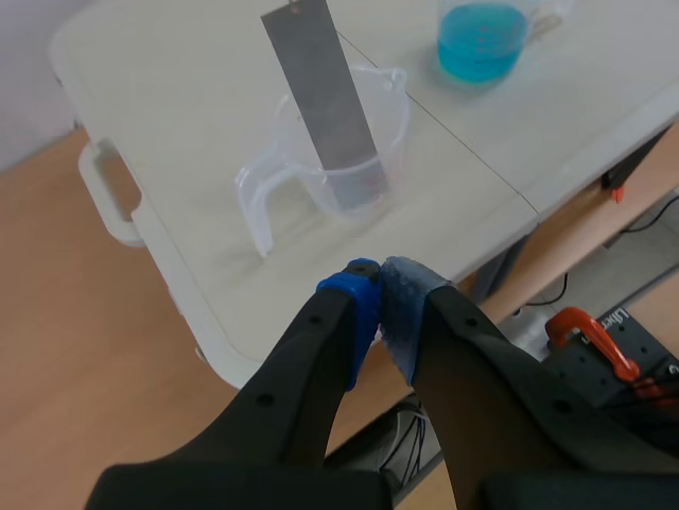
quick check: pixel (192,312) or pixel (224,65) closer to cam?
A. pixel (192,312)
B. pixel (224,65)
A
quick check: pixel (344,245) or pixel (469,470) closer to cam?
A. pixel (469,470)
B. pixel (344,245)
A
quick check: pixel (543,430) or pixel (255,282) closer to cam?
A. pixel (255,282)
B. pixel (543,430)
B
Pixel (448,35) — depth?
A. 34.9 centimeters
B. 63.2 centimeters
A
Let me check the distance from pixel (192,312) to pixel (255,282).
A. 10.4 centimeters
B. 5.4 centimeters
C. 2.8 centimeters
B
